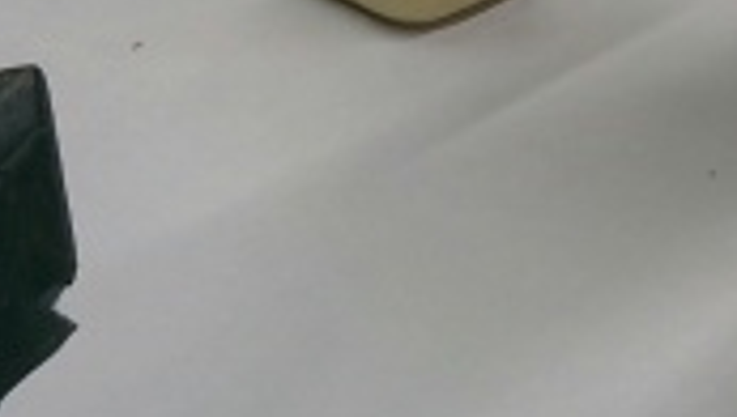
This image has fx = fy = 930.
I'm wondering how far the spot at pixel [449, 185] is from the spot at pixel [436, 151]. Use centimeters. Tell me briefly.

Roughly 1.7 cm in a straight line.

If I'm looking through this camera, how far away is the spot at pixel [108, 57] in centimeters? Tell me briefly.

The camera is 32.0 cm from the spot at pixel [108, 57].

Compute the depth of the spot at pixel [466, 138] in camera coordinates. Use centimeters. Tell me briefly.

Looks like 28.6 cm.

Could you estimate how far the spot at pixel [547, 180] is from the camera in centimeters? Tell me briefly.

Roughly 27.0 cm from the viewpoint.

I want to know how far the spot at pixel [185, 189] is from the camera. Use centimeters. Tell me briefly.

26.4 cm or so.

What's the z-distance of the spot at pixel [436, 151] from the camera in centimeters? Tell me briefly.

It's 28.0 cm away.

The spot at pixel [108, 57] is how far from the spot at pixel [547, 180] in centimeters? Tell me briefly.

Roughly 15.5 cm.

